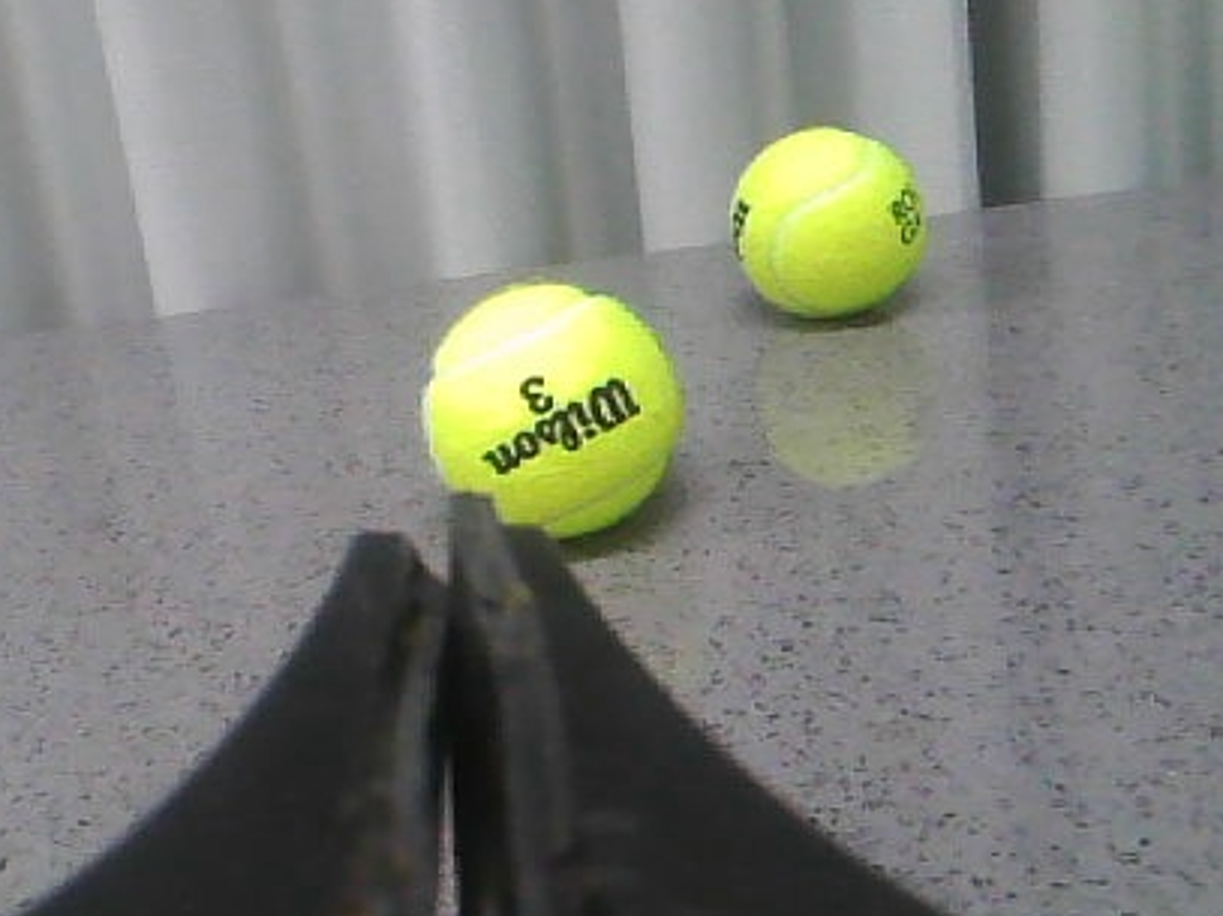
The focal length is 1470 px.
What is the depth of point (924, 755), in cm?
28.3
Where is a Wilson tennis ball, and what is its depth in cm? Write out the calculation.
Position in the image: (554, 403)
Opposite edges: (432, 373), (675, 442)
Span in pixels = sqrt((675 - 432)^2 + (442 - 373)^2) = 253 px
Physical span ≈ 6.5 cm
Depth = focal length * physical span / span in pixels = 1470 * 6.5 / 253 = 37.8 cm
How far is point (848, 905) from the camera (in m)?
0.067
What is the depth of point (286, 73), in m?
0.673
